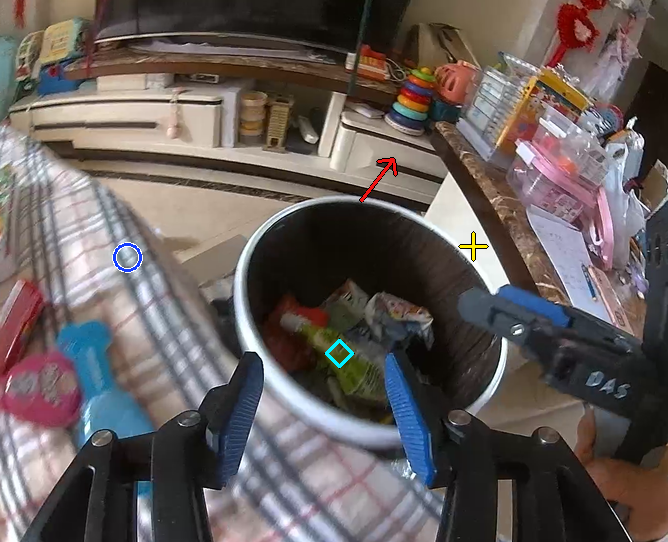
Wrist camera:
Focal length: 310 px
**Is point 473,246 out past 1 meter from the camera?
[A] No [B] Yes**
[A] No

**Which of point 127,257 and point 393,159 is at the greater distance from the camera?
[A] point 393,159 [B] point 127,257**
[A] point 393,159

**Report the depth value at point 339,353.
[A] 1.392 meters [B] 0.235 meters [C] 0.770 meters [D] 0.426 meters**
[B] 0.235 meters

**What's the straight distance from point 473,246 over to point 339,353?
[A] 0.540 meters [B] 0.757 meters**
[A] 0.540 meters

